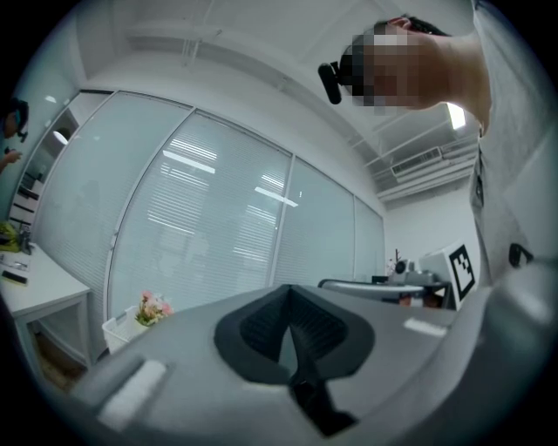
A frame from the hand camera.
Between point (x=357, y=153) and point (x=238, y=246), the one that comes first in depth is point (x=238, y=246).
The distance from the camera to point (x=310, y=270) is 115 centimeters.
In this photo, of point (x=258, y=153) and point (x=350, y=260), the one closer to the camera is point (x=258, y=153).
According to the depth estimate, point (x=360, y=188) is 189 centimeters from the camera.
